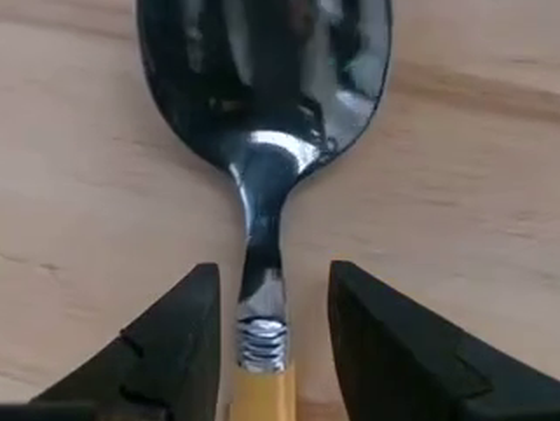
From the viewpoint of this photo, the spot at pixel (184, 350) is three inches away.
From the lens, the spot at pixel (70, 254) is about five inches away.
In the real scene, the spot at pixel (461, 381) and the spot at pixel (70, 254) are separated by four inches, point to point.
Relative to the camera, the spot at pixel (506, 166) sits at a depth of four inches.
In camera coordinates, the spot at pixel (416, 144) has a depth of four inches.
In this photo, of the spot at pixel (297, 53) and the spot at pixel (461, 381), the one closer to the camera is the spot at pixel (461, 381).
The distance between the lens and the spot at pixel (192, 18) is four inches.
